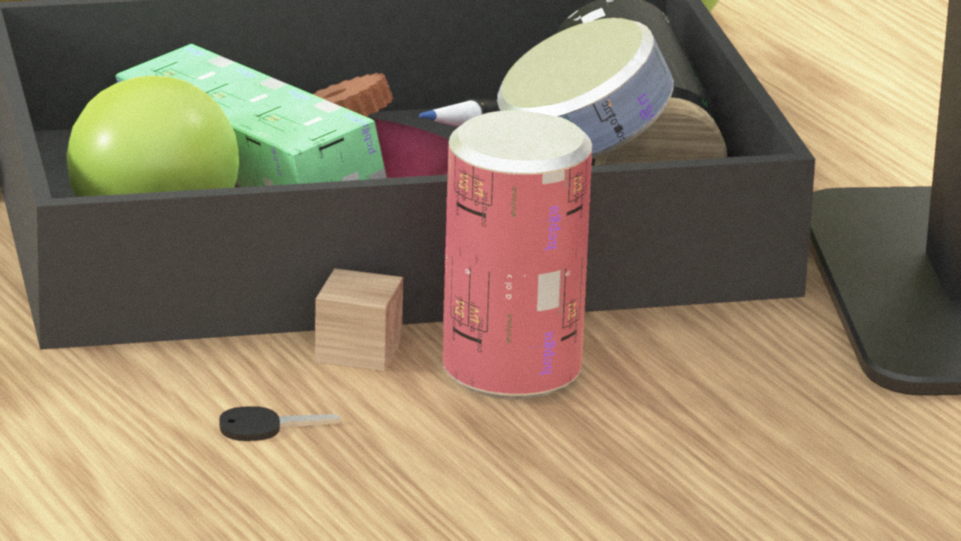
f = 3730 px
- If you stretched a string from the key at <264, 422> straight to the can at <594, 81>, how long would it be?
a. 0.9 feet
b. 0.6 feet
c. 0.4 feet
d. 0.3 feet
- a
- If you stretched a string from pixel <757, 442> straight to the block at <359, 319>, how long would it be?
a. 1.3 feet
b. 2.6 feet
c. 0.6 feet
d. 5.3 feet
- c
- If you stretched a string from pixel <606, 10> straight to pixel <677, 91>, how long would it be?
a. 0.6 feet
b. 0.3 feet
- b
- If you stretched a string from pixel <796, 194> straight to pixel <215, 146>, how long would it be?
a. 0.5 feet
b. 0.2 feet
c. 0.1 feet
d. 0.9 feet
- d
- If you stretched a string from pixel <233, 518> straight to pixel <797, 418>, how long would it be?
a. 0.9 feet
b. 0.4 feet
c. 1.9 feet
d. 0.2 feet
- a
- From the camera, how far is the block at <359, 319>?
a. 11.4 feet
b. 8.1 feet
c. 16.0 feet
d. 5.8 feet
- d
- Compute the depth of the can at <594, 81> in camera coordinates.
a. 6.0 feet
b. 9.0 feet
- a
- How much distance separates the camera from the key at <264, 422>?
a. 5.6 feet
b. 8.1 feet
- a
